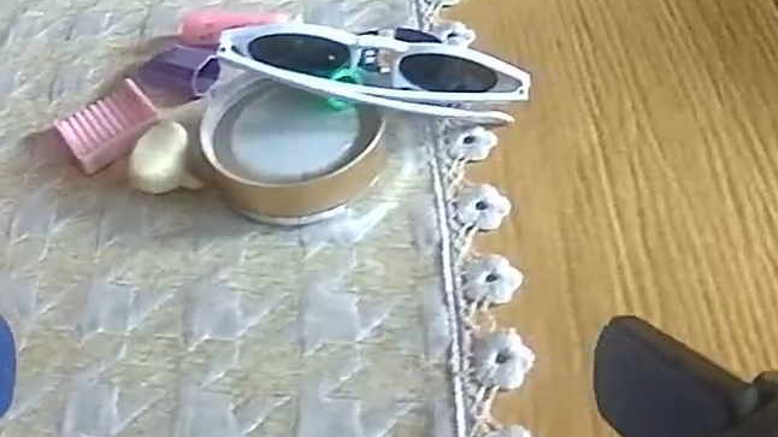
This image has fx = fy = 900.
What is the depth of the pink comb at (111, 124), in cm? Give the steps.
Actual span ≈ 4.3 cm
Edge pixels: (70, 150), (150, 101)
Apparent span = √((150 - 70)² + (150 - 101)²) = 94 px
Depth = focal length · actual span / apparent span = 900 · 4.3 / 94 = 41.2 cm
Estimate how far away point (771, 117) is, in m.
0.347
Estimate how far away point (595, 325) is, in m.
0.294
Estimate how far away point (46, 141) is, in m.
0.412
